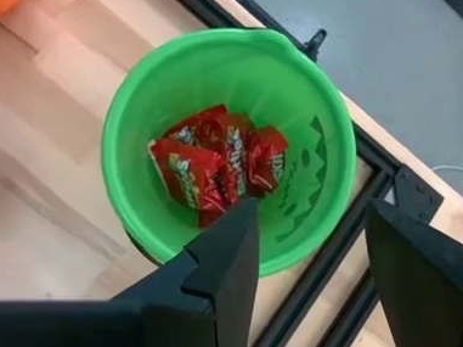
Work out how far the gripper fingertips are from the green pail at (x=278, y=95). I need it in m. Answer in JSON. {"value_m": 0.226}
